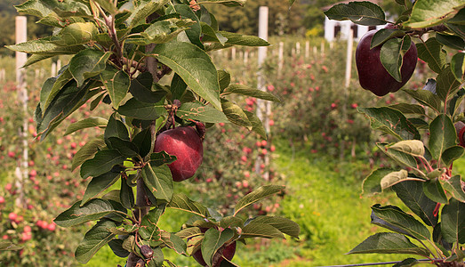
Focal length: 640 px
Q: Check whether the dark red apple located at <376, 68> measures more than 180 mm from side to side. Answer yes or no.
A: no
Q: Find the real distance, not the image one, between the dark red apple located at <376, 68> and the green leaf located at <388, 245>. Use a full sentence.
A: The 3D distance between the dark red apple located at <376, 68> and the green leaf located at <388, 245> comes to 225 mm.
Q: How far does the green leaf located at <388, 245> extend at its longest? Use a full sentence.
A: The longest measurement of the green leaf located at <388, 245> is around 87 mm.
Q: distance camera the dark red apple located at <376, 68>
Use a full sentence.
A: The dark red apple located at <376, 68> is at a depth of 822 mm.
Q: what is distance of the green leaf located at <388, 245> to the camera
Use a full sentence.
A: Judging by eye, the green leaf located at <388, 245> is 751 mm from the camera.
